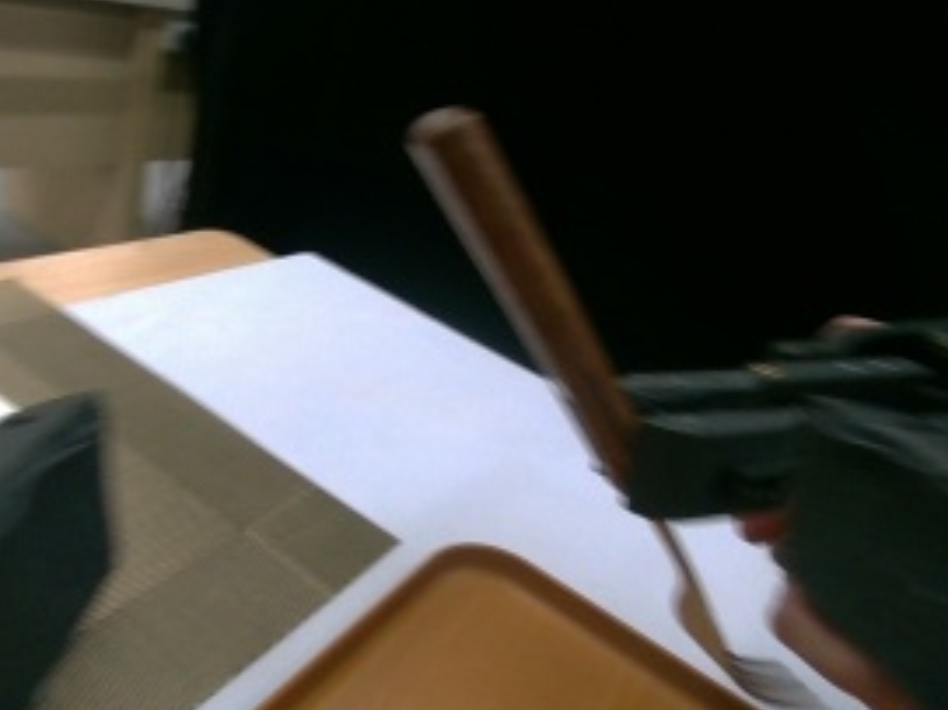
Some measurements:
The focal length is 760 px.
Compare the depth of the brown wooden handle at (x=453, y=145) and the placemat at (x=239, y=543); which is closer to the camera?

The brown wooden handle.

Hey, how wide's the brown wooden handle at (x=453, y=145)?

Approx. 0.013 metres.

